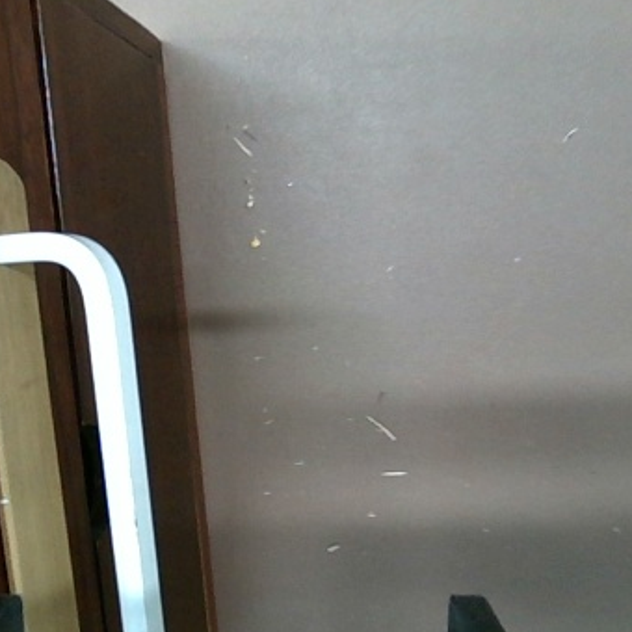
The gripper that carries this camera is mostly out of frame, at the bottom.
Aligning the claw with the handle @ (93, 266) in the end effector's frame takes 3.7 centimeters to the left and 8.1 centimeters up.
